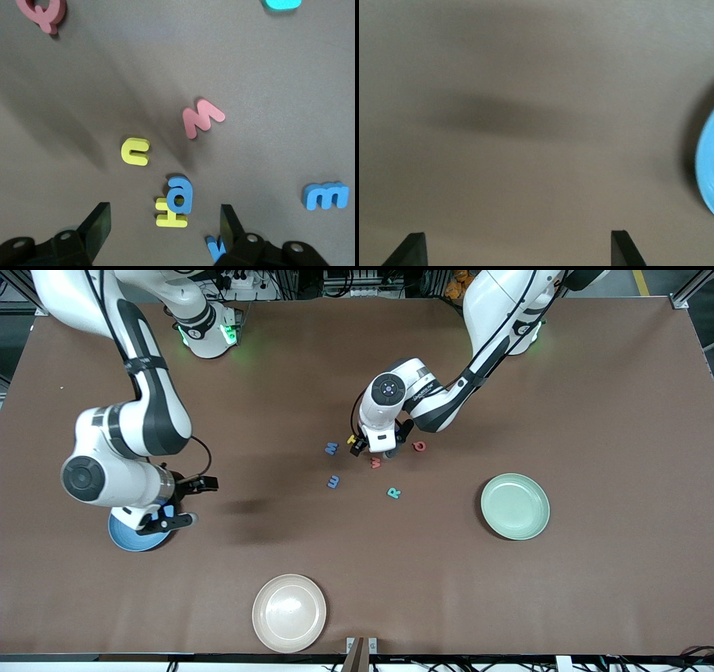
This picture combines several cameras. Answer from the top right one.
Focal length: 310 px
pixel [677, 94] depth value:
12 in.
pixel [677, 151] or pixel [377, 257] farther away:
Pixel [377, 257].
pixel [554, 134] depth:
13 in.
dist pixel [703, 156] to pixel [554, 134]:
6 in.
